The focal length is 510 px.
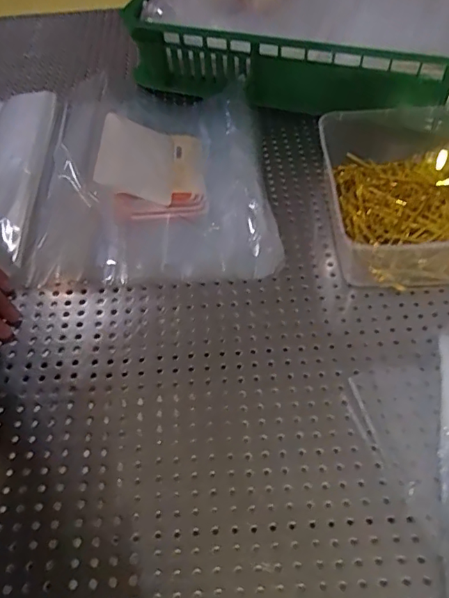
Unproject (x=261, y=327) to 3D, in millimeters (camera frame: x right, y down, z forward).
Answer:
(34, 26, 461)

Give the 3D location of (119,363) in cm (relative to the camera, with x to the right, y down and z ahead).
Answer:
(-9.2, 5.6, 44.3)

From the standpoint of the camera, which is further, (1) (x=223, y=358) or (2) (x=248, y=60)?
(2) (x=248, y=60)

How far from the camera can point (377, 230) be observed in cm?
51.0

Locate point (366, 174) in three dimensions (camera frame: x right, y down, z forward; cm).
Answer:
(15.8, -13.8, 56.1)

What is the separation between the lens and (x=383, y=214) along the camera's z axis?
517 millimetres

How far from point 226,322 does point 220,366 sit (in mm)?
45

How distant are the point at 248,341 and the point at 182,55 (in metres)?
0.430

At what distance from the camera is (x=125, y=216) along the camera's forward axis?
0.540 metres

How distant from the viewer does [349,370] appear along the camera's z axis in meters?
0.435

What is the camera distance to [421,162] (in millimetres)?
565

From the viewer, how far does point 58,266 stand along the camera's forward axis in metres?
0.510

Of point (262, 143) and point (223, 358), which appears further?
point (262, 143)

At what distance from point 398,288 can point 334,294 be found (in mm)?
62

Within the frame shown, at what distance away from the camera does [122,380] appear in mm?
436

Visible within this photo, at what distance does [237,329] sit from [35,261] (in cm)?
21.6

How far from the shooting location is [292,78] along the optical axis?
2.069 ft

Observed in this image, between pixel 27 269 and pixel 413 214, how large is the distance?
393mm

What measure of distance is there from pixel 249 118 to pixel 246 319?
30.6 cm

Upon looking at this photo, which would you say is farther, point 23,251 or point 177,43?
point 177,43

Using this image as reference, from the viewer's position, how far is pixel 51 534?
0.367 m

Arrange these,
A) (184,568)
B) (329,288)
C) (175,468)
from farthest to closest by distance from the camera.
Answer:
(329,288) > (175,468) > (184,568)

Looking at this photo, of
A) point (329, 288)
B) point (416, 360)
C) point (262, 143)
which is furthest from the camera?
point (262, 143)
